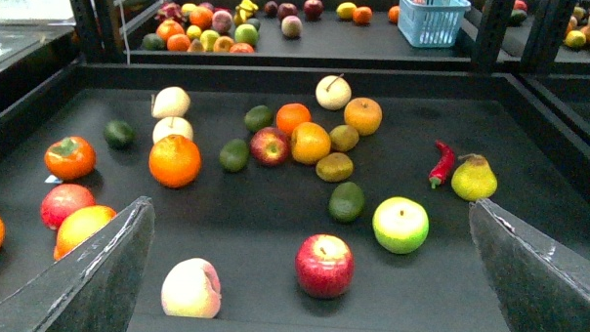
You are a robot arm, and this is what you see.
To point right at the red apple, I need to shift fifty-two millimetres right and three hundred forty-six millimetres down.
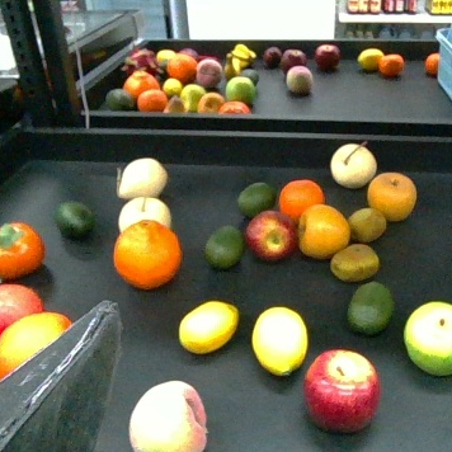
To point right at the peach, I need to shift one hundred fifteen millimetres left and three hundred forty-seven millimetres down.
